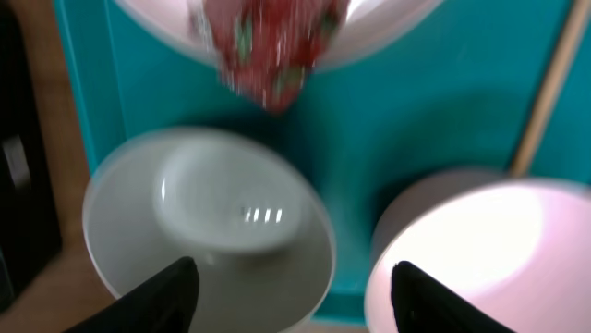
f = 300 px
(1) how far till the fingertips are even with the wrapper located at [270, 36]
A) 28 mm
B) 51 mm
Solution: B
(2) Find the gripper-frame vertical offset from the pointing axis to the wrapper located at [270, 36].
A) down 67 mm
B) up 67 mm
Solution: B
